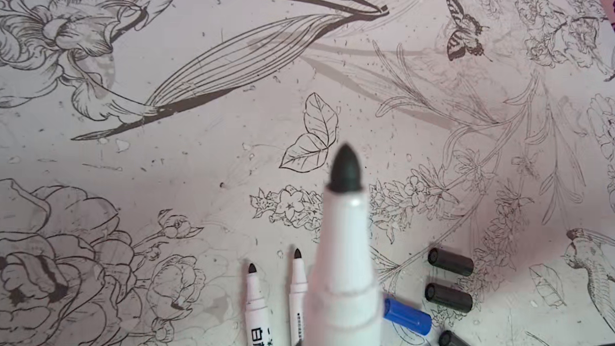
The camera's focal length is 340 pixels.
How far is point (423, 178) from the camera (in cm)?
28.8
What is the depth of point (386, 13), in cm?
32.9
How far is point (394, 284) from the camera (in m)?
0.248
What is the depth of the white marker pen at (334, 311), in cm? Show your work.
True size ≈ 1.3 cm
Endpoints: (304, 311), (382, 313)
Apparent size = √((382 − 304)² + (313 − 311)²) = 78 px
Depth = focal length × true size / apparent size = 340 × 1.3 / 78 = 5.7 cm
